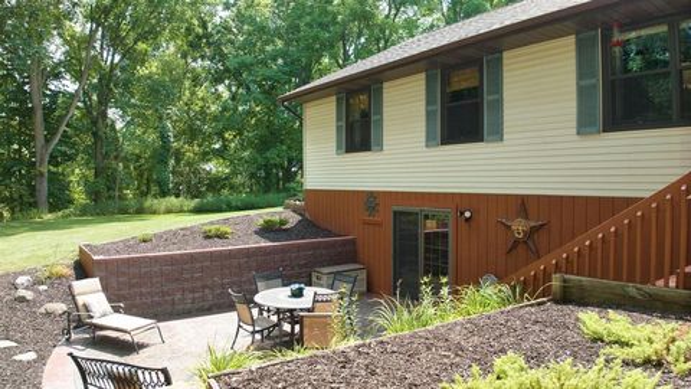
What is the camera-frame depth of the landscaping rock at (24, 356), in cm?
660.4
